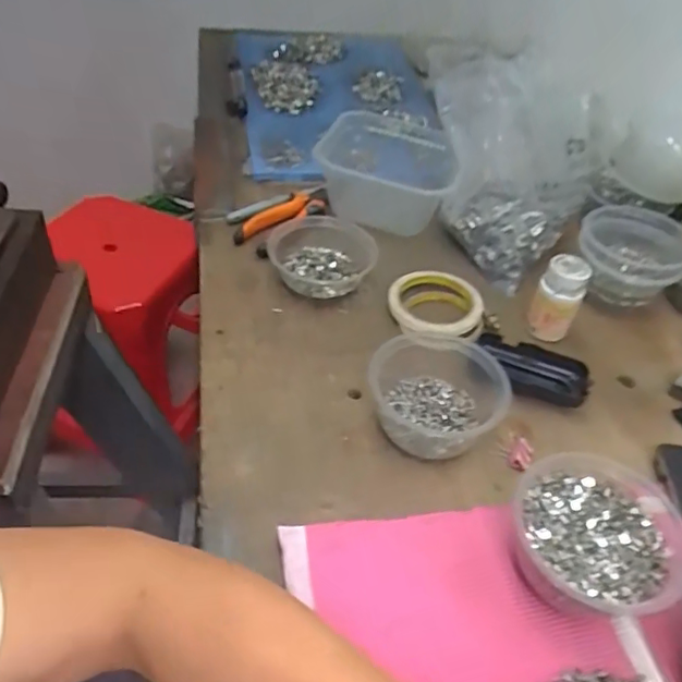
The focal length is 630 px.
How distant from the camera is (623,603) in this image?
39.0 cm

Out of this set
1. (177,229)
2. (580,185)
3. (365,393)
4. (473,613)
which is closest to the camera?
(473,613)

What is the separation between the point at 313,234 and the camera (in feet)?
2.271

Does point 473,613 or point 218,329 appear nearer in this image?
point 473,613

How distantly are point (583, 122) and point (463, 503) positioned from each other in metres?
0.516

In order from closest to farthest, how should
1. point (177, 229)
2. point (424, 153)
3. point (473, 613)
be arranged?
point (473, 613), point (424, 153), point (177, 229)

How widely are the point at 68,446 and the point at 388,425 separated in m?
0.911

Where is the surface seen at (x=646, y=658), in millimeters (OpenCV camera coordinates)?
(208, 217, 428)

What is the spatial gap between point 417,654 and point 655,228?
0.581 metres

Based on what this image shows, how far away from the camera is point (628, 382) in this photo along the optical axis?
0.620m

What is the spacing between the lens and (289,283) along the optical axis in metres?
0.668

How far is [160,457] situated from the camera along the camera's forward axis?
37.39 inches

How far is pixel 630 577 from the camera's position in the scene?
41.4 centimetres

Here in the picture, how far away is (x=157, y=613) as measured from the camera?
1.026 feet

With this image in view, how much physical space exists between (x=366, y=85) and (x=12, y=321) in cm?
66.0

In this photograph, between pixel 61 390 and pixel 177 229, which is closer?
pixel 61 390

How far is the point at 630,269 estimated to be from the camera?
695 millimetres

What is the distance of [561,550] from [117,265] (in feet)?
3.065

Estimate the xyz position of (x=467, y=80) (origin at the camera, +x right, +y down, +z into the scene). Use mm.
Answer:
(147, -303, 728)

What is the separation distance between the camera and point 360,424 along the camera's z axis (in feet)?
1.793

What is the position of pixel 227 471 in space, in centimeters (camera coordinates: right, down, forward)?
(-9.3, 10.6, 51.2)

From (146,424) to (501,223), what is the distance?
557 millimetres
